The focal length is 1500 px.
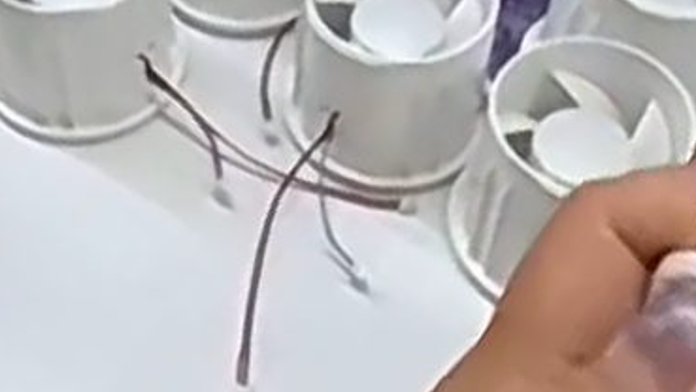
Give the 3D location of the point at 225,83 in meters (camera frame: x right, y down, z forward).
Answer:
(-0.035, -0.032, 0.430)

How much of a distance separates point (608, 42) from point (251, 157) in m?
0.102

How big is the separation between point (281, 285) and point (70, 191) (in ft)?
0.216

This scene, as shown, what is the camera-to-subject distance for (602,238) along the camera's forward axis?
244 mm

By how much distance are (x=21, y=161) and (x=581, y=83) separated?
15.4 centimetres

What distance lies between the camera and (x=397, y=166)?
409mm

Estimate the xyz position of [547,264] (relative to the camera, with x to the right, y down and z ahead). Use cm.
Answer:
(3.2, 1.1, 24.6)

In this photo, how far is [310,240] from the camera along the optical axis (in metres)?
0.398

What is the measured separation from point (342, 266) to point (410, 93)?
1.93 inches

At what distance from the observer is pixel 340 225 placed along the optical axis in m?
0.401

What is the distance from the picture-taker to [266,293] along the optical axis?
390 millimetres

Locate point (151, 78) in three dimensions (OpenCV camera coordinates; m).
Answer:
(-0.055, -0.033, 0.417)

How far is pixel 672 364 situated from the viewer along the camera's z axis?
21.8cm

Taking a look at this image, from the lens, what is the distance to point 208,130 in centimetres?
41.8

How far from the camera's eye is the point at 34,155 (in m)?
0.415

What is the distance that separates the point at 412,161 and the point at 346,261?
1.34 inches

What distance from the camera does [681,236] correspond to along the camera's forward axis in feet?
0.789
